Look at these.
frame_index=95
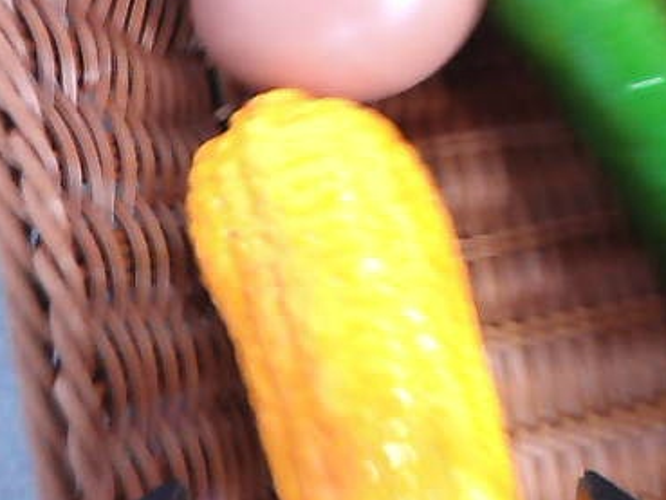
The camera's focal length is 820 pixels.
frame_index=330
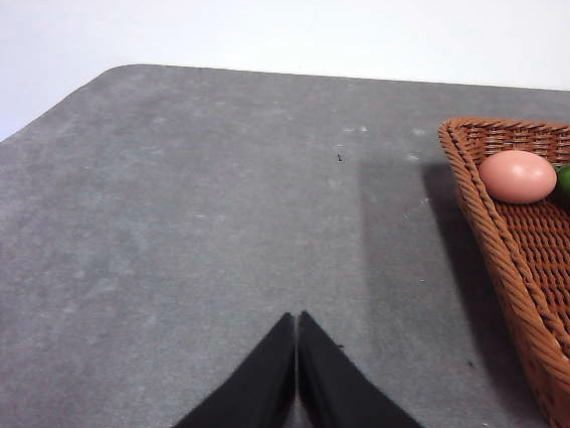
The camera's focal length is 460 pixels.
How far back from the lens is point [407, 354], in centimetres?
26.0 centimeters
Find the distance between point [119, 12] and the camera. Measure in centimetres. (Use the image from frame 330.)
68.5 centimeters
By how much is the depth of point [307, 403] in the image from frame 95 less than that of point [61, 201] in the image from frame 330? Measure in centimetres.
24.2 centimeters
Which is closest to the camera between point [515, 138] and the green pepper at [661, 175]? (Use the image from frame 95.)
the green pepper at [661, 175]
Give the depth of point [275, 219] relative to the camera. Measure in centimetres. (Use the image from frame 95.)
14.6 centimeters
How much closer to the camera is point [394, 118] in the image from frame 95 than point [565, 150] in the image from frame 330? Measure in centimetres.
20.8 centimeters
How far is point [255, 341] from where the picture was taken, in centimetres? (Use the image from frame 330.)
26.5 centimeters
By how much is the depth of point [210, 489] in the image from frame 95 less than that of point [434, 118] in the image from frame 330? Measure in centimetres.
42.3 centimeters
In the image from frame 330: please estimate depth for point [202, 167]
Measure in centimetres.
44.4 centimeters
